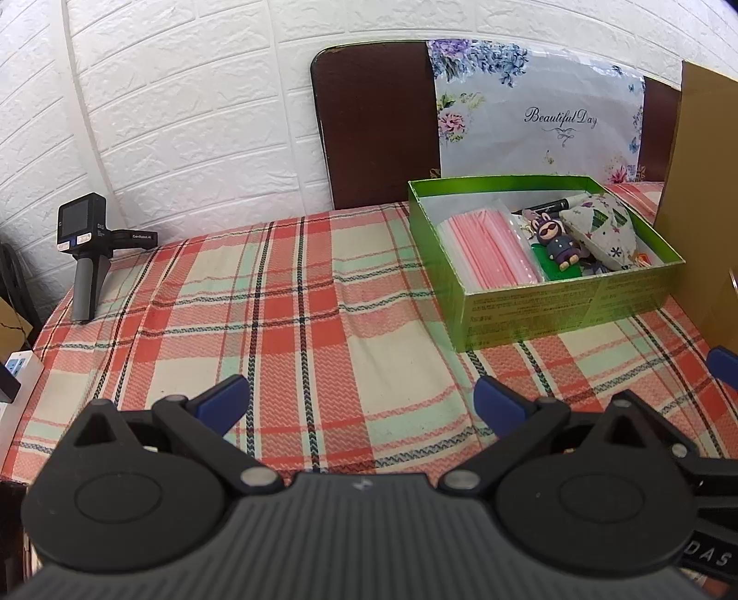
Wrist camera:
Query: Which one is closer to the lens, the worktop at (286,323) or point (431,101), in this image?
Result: worktop at (286,323)
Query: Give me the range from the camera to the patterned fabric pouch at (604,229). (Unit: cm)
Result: 28.1
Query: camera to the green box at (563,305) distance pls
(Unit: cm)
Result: 25.6
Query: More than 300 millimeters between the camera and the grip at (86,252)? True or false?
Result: true
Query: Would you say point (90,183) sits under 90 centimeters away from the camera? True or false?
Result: true
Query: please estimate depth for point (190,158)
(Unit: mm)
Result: 448
